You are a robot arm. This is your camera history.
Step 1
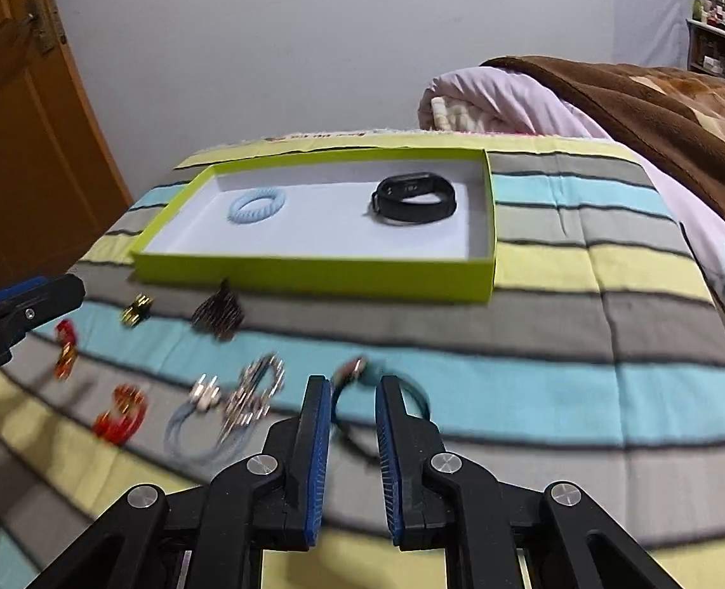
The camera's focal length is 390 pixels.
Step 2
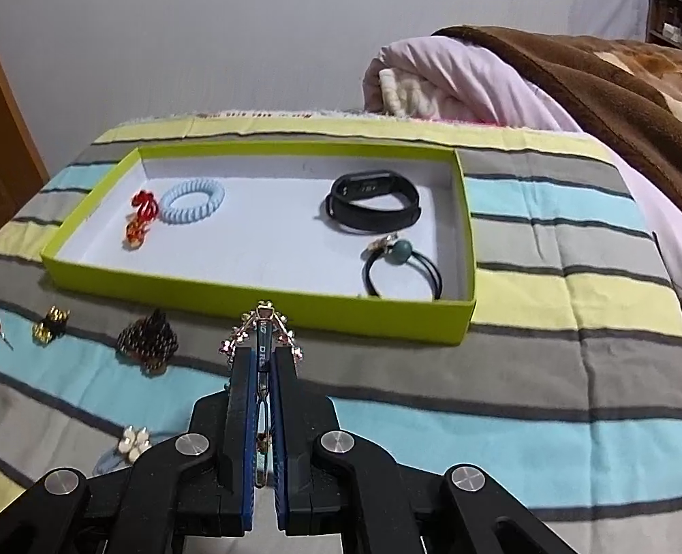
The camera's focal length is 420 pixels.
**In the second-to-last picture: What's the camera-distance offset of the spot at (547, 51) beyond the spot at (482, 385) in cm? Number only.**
102.5

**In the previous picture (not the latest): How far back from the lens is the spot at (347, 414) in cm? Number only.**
19.0

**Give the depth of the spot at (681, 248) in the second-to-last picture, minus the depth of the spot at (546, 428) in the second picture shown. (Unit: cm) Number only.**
4.7

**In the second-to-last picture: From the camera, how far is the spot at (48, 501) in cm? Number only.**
15.6

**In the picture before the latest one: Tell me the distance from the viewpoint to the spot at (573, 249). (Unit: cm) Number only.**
24.8

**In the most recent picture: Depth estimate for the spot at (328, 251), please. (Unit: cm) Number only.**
27.1

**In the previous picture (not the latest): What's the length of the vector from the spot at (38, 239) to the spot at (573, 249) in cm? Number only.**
143.1

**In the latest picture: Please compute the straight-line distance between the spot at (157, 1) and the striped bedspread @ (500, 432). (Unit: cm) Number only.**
128.9

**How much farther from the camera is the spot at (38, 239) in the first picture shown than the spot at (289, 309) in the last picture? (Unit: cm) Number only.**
75.1

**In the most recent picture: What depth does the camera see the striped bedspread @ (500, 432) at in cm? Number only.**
18.3

